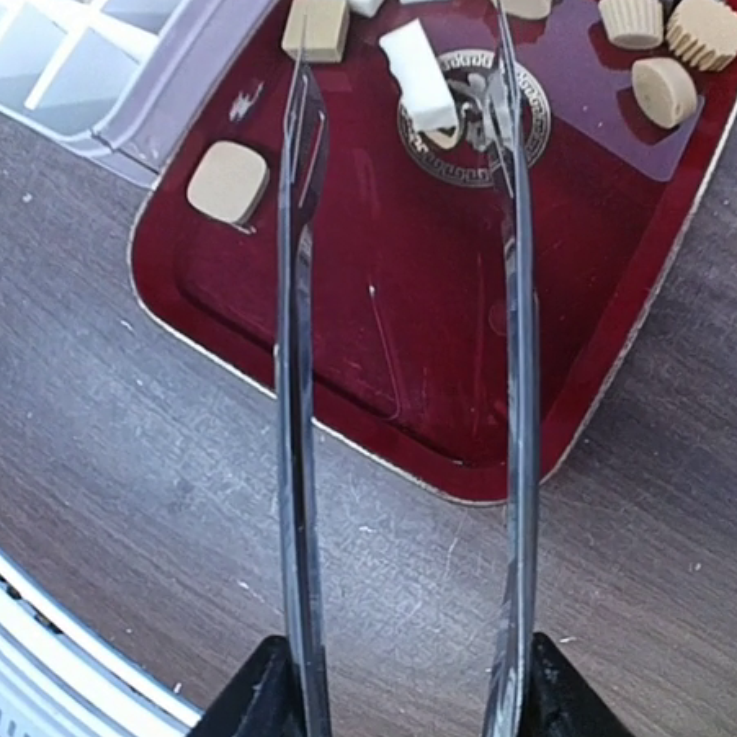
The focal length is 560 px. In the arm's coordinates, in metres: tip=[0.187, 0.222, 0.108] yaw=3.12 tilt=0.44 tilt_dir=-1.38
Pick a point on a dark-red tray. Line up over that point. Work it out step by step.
Dark-red tray: at (409, 273)
Where the gripper would land: (433, 522)
Offset right in the image ≈ -0.007 m
Offset up in the image ≈ 0.088 m
Image right, in the arm's axes = (cos(yaw), sin(yaw)) = (cos(3.12), sin(3.12)) = (-1.000, 0.022)
Image up, in the arm's axes = (-sin(yaw), cos(yaw)) = (-0.022, -1.000)
Move = offset right × image right + offset up × image up = -0.007 × (-1.000, 0.022) + 0.088 × (-0.022, -1.000) = (0.005, -0.088) m
New position = tip + move = (0.187, 0.222) + (0.005, -0.088) = (0.192, 0.134) m
Distance to move = √(0.005² + (-0.088)²) = 0.088 m
Lined up before the move (within 0.02 m)? 0.088 ≥ 0.02, so no
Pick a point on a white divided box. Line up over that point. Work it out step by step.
White divided box: at (20, 64)
Where the gripper would land: (433, 522)
Offset right in the image ≈ -0.161 m
Offset up in the image ≈ 0.184 m
Image right, in the arm's axes = (cos(yaw), sin(yaw)) = (cos(3.12), sin(3.12)) = (-1.000, 0.022)
Image up, in the arm's axes = (-sin(yaw), cos(yaw)) = (-0.022, -1.000)
Move = offset right × image right + offset up × image up = -0.161 × (-1.000, 0.022) + 0.184 × (-0.022, -1.000) = (0.157, -0.188) m
New position = tip + move = (0.187, 0.222) + (0.157, -0.188) = (0.344, 0.034) m
Distance to move = √(0.157² + (-0.188)²) = 0.245 m
Lined up before the move (within 0.02 m)? 0.245 ≥ 0.02, so no
